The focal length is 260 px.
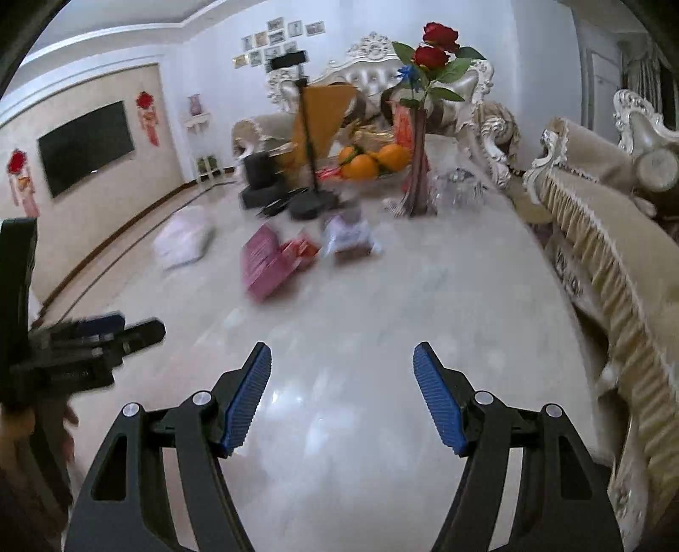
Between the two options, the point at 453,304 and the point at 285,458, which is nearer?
the point at 285,458

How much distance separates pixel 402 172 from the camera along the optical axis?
54.1 cm

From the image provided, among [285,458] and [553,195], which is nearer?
[285,458]

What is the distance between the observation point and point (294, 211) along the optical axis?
478mm

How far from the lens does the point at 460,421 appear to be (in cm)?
6.6

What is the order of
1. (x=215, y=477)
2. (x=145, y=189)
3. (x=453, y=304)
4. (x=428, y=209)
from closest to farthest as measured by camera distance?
1. (x=215, y=477)
2. (x=453, y=304)
3. (x=428, y=209)
4. (x=145, y=189)

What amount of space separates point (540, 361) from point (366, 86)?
6.498ft

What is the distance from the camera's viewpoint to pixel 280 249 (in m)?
0.324

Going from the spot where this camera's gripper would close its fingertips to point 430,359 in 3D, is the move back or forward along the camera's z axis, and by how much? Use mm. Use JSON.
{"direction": "back", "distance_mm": 29}

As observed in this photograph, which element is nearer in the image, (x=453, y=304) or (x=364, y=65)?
(x=453, y=304)

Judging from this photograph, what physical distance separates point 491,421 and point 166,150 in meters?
3.868

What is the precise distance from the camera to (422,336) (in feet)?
0.813

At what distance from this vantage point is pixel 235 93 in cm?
240.1

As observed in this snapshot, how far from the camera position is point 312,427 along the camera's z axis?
18.6 cm

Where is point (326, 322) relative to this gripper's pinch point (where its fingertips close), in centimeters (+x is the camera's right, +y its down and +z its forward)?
(-1.9, 0.9, 14.8)

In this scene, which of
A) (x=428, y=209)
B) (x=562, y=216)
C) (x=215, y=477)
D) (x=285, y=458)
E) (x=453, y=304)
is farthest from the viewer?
(x=562, y=216)

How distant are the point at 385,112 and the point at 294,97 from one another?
788 mm

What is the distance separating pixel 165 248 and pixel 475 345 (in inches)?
19.50

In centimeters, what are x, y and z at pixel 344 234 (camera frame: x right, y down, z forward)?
(0.2, -6.1, 34.5)

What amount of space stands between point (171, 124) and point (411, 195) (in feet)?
12.009

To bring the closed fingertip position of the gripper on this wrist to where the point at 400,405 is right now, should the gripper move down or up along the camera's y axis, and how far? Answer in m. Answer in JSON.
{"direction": "down", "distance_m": 0.066}

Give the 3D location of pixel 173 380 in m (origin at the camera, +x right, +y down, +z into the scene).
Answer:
(-0.186, 0.110, 0.226)

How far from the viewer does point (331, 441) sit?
0.575 feet

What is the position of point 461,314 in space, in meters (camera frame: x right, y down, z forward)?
(0.128, 0.038, 0.261)

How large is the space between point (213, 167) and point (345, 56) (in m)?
2.360

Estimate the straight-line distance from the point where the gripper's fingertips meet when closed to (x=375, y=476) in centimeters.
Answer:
11.0

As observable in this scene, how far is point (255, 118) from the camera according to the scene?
133.9 centimetres
